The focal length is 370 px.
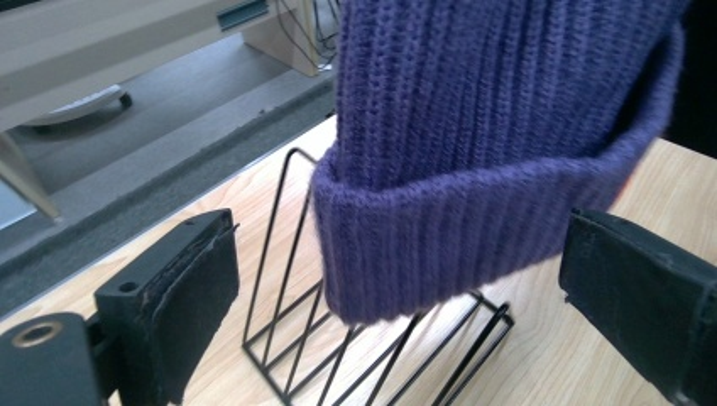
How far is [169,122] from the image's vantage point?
1538mm

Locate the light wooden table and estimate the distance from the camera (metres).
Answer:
(558, 356), 0.315 metres

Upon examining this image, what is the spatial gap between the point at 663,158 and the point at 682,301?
0.535 metres

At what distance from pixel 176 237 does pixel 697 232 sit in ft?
1.680

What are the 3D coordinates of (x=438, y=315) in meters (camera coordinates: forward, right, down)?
(0.344, 0.075, 0.105)

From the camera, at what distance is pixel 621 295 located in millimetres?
72

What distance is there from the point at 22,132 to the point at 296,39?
4.007ft

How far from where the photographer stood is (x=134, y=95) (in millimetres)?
1681

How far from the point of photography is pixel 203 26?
1287 mm

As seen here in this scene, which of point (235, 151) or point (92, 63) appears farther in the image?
point (235, 151)

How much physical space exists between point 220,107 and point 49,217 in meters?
0.737

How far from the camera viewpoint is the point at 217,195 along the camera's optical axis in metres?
0.457

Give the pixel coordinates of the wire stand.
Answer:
[355,337]

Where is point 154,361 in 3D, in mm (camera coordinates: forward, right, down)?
(60, -34, 26)

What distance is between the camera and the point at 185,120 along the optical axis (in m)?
1.540

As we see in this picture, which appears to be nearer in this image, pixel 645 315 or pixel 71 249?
pixel 645 315

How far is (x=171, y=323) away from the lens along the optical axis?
0.066 meters

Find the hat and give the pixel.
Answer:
(472,170)

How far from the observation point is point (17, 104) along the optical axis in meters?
1.009

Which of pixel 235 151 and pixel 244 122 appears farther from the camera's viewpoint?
pixel 244 122
